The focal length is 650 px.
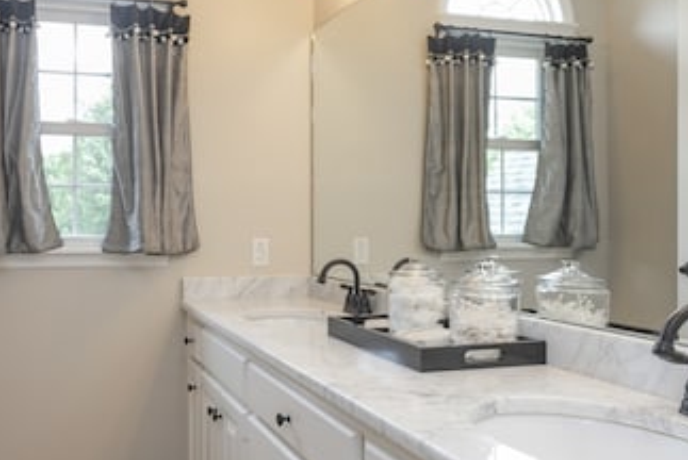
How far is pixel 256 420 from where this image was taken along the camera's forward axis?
183cm

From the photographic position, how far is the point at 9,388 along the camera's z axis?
2.41 m

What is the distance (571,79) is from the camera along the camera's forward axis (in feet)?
5.70

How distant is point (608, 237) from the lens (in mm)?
1625

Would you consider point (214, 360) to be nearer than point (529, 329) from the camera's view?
No

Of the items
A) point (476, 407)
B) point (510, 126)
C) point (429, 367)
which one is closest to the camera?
point (476, 407)

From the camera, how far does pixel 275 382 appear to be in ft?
5.56

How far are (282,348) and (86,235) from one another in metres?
1.25

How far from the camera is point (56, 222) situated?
2.48 m

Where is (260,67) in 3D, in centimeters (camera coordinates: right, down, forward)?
(-37, -72, 284)

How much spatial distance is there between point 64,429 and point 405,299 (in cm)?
159

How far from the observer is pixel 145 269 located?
8.63 feet

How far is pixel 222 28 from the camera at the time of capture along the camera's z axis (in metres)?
2.75

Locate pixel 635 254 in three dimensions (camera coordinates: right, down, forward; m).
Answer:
(0.61, 0.05, 1.55)

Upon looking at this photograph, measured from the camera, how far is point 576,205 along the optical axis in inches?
67.8

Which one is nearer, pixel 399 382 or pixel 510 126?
pixel 399 382

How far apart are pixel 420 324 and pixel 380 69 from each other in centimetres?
106

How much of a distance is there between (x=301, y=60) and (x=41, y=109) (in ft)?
3.79

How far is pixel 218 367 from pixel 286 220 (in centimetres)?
89

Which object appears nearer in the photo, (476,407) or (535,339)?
(476,407)

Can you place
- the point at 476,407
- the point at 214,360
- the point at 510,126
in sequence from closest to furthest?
the point at 476,407, the point at 510,126, the point at 214,360

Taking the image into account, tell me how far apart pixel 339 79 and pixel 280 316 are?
1.01 m

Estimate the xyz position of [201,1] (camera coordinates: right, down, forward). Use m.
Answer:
(-0.62, -0.98, 2.71)
